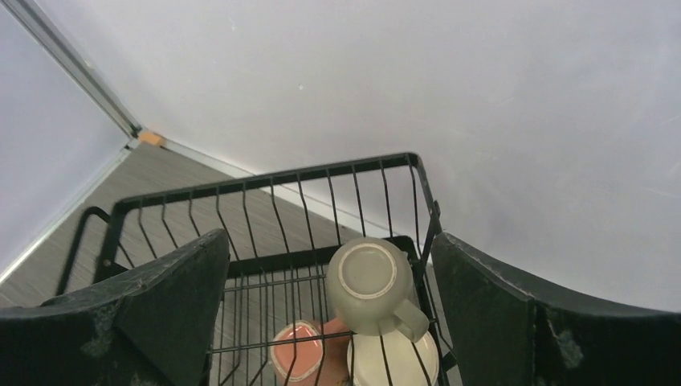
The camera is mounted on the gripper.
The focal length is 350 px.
Of the two, the pink mug @ (x=308, y=354) and the handle @ (x=414, y=322), which one is farther back? Answer in a sentence.
Seen from the camera, of the pink mug @ (x=308, y=354) and the handle @ (x=414, y=322) the further one is the pink mug.
From this vantage point, how far off is the beige-grey mug @ (x=369, y=281)? A rough figure will do. Answer in a sentence.
Looking through the camera, the beige-grey mug @ (x=369, y=281) is about 9 inches away.
Is the breadth of the beige-grey mug @ (x=369, y=281) smaller than 1 inch? Reply YES or NO.
NO
